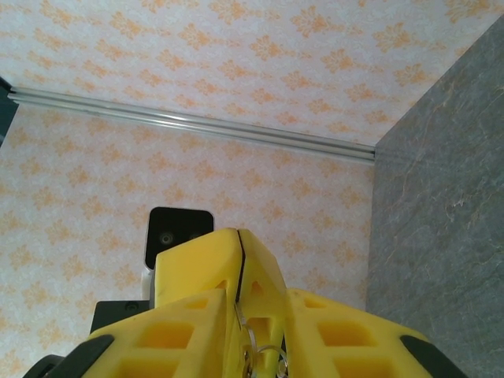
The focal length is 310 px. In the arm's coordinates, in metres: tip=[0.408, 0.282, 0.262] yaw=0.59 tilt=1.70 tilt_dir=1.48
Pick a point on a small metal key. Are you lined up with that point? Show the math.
Small metal key: pixel (243, 320)
Going straight down, the gripper lands at: (256, 302)
Offset right in the image ≈ -0.007 m
Offset up in the image ≈ 0.007 m, after correcting for the viewing angle (in raw pixels, the point is below the landing spot)
Image right, in the arm's axes = (cos(yaw), sin(yaw)) = (cos(0.59), sin(0.59)) = (0.831, 0.556)
Image up, in the arm's axes = (-sin(yaw), cos(yaw)) = (-0.556, 0.831)
Move = offset right * image right + offset up * image up = -0.007 * (0.831, 0.556) + 0.007 * (-0.556, 0.831) = (-0.010, 0.002) m
Target = tip + move = (0.408, 0.282) + (-0.010, 0.002) = (0.398, 0.284) m
Distance to move = sqrt((-0.010)^2 + 0.002^2) = 0.010 m
Lined up (within 0.02 m)? 0.010 < 0.02, so yes
